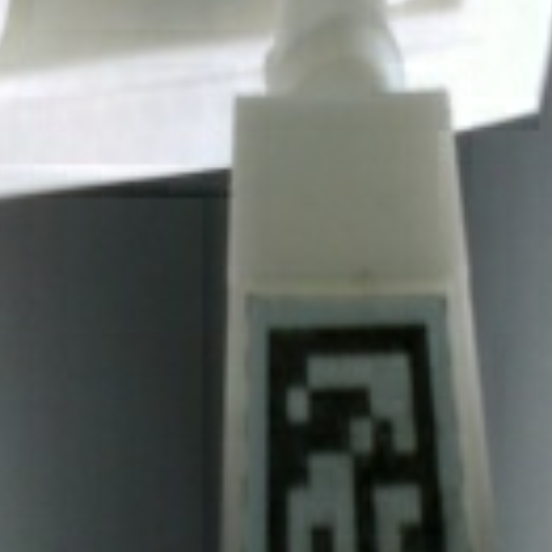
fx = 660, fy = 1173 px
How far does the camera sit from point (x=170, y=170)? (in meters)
0.200
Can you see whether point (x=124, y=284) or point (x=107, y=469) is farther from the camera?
point (x=107, y=469)
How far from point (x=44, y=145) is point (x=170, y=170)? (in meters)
0.035
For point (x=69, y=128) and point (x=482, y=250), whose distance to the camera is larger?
point (x=482, y=250)
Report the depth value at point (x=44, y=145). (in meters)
0.196
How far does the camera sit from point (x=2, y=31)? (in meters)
0.190
